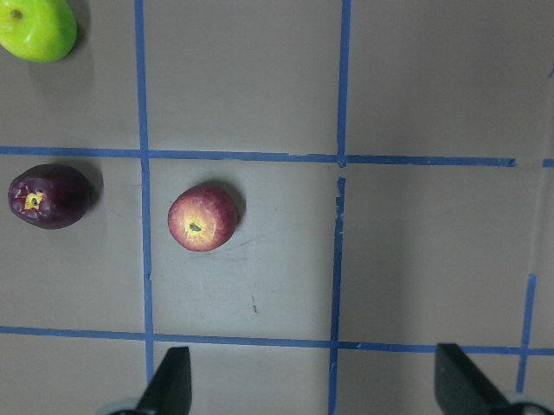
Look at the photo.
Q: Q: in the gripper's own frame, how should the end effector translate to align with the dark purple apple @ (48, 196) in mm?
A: That's 263 mm to the left and 40 mm up.
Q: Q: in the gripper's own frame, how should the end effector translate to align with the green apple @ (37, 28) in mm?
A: That's 270 mm to the left and 218 mm up.
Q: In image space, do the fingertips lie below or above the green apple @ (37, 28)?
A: The fingertips appear below the green apple @ (37, 28) in the picture.
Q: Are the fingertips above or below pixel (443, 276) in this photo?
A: The fingertips appear below pixel (443, 276) in the photo.
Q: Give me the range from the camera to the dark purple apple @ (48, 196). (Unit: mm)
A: Approximately 432 mm.
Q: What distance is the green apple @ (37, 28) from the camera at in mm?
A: About 421 mm.
